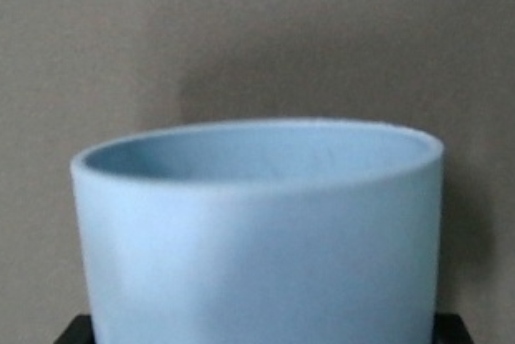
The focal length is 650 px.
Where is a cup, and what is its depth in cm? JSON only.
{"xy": [263, 253], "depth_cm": 11.1}
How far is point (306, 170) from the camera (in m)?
0.17
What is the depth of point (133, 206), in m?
0.12
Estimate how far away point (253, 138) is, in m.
0.17
